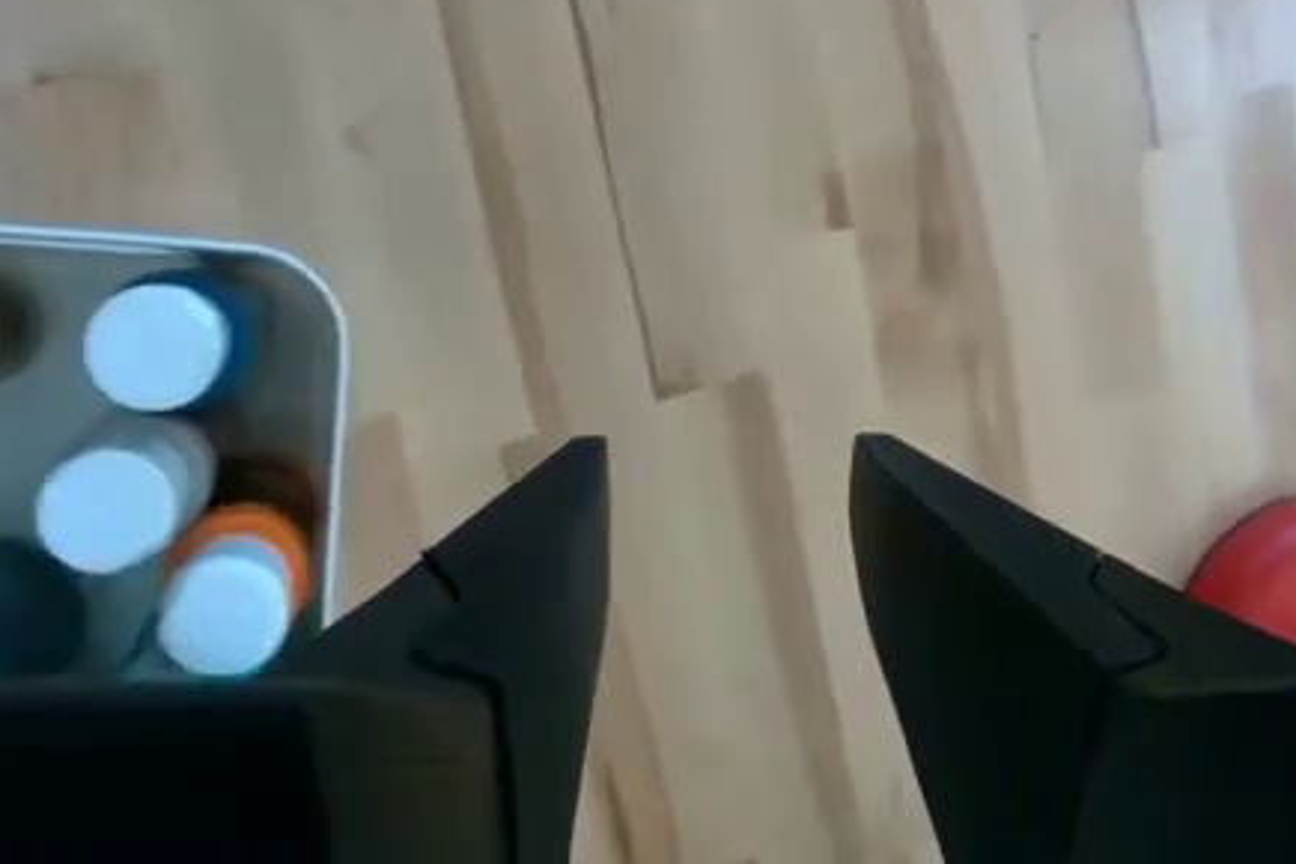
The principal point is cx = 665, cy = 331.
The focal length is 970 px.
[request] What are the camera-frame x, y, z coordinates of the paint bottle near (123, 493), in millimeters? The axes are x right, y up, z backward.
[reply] (-115, -37, -207)
